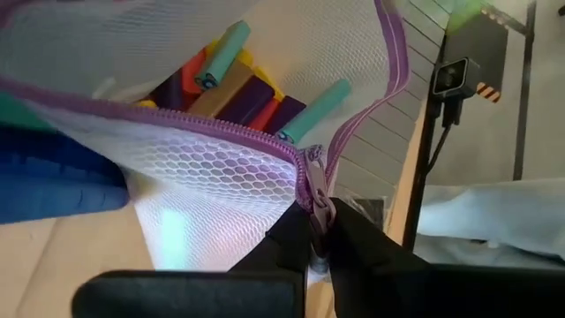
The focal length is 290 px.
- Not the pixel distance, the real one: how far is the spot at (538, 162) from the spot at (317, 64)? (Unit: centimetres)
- approximately 217.8 cm
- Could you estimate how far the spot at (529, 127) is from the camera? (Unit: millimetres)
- approximately 1820 mm
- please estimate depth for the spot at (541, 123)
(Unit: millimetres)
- approximately 1869 mm
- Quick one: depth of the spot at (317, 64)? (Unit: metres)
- approximately 0.325 m
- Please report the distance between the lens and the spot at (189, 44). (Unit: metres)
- approximately 0.294 m
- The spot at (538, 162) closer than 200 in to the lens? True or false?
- true
